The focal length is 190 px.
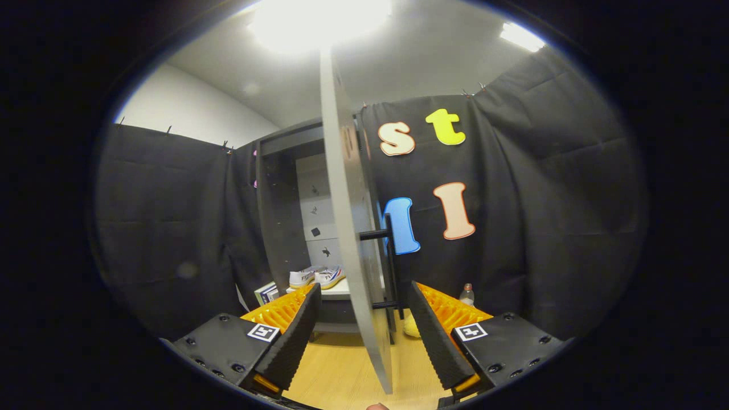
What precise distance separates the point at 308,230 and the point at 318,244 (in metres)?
0.079

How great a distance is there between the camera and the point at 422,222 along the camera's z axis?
0.838 meters

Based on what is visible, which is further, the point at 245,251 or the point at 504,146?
the point at 245,251

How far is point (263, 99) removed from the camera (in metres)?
1.743

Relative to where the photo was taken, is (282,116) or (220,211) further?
(282,116)

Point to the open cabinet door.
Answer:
(350,228)

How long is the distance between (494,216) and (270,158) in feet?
3.257

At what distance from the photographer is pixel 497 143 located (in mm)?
706

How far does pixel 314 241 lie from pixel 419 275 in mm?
528

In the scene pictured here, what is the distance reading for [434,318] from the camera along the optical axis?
3.48 inches

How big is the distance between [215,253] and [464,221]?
4.478 feet

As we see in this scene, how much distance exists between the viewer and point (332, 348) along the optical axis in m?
0.534

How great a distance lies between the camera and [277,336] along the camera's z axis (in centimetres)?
6.3

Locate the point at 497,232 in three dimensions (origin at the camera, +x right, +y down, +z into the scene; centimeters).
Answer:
(59.5, 10.5, 72.5)

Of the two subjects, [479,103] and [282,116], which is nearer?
[479,103]

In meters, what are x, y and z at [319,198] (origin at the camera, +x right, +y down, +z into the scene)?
(-0.215, -0.068, 0.772)

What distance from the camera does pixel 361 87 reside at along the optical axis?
5.657ft

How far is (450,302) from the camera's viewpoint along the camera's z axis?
10.3 cm
